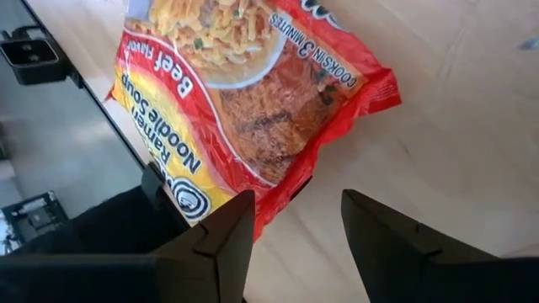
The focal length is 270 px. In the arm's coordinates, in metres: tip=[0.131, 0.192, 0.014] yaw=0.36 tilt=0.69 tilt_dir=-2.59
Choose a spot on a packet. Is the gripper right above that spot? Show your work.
Packet: at (244, 101)
Where the gripper would land: (320, 180)
Offset right in the picture ≈ -0.035 m
Offset up in the picture ≈ 0.031 m
Picture right, in the arm's axes = (cos(yaw), sin(yaw)) = (cos(0.36), sin(0.36)) = (0.936, 0.352)
Picture up, in the arm's axes = (-sin(yaw), cos(yaw)) = (-0.352, 0.936)
Move = offset right × picture right + offset up × picture up = -0.035 × (0.936, 0.352) + 0.031 × (-0.352, 0.936) = (-0.044, 0.017) m
Target = tip + move = (0.131, 0.192) + (-0.044, 0.017) = (0.087, 0.209) m
Length of the move = √((-0.044)² + 0.017²) = 0.047 m
Lined up (within 0.02 m)? 0.047 ≥ 0.02, so no
